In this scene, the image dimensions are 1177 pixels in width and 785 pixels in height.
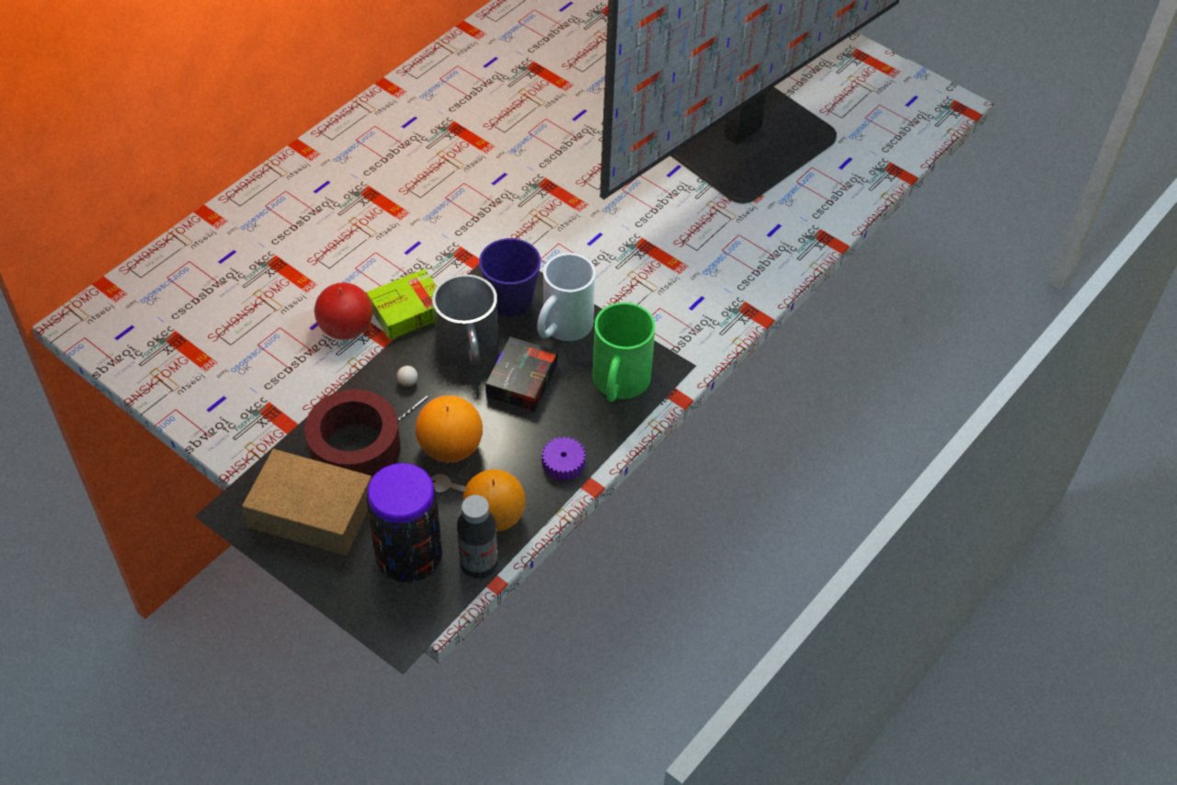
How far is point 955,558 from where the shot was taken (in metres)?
2.13

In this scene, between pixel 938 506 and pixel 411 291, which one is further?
pixel 411 291

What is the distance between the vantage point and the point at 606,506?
2.80 metres

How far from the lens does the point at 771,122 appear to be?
2.29 meters

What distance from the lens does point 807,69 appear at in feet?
7.79

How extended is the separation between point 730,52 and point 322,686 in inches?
49.04

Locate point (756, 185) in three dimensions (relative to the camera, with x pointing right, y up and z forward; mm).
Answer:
(241, 297, 2206)

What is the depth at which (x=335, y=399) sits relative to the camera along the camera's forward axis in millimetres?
1905

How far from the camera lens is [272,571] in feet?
5.94

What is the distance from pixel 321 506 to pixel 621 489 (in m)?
1.08

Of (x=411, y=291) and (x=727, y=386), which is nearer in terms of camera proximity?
(x=411, y=291)

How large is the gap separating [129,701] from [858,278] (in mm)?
1629

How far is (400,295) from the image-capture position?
6.680 feet

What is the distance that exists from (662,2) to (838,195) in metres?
0.47

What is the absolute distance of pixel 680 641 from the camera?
2.63 meters

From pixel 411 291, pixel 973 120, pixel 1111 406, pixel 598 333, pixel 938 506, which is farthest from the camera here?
pixel 1111 406

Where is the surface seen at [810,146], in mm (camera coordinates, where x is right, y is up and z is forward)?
(326, 361, 2257)
